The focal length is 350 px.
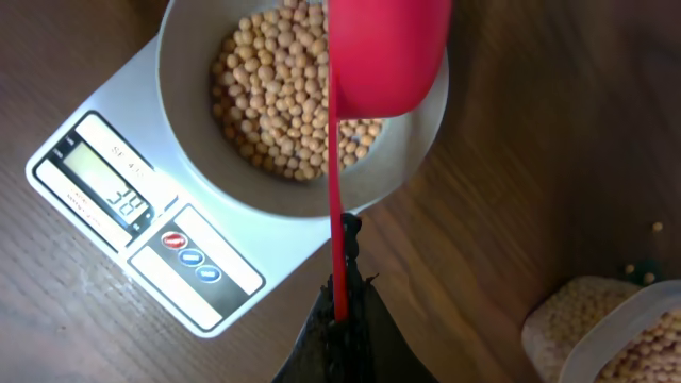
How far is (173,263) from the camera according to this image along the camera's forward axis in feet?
0.690

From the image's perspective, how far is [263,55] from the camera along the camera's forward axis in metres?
0.169

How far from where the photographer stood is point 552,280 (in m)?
0.262

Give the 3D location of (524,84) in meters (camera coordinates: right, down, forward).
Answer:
(0.131, -0.074, 0.240)

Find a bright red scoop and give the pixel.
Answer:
(388,53)

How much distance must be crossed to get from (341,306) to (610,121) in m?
0.277

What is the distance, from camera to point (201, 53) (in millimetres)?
159

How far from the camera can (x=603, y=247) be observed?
0.263 meters

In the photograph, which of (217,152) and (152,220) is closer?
(217,152)

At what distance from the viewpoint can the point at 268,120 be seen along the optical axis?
17.7cm

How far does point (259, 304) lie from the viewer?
0.779 ft

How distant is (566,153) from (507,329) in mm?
139

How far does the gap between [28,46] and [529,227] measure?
0.347 meters

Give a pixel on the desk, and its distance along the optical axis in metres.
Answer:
[511,160], 0.246 metres

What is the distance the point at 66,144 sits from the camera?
194 mm

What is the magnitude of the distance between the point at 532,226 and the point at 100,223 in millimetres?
290

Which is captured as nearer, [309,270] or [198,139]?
[198,139]

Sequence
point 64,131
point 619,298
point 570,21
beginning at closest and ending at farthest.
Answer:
point 64,131
point 619,298
point 570,21

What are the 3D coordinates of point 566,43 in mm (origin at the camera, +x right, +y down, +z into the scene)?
(161, -103, 240)

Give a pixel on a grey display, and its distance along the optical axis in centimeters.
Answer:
[106, 192], 20.0 centimeters

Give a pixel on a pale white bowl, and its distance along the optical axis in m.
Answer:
[196,149], 0.146 m
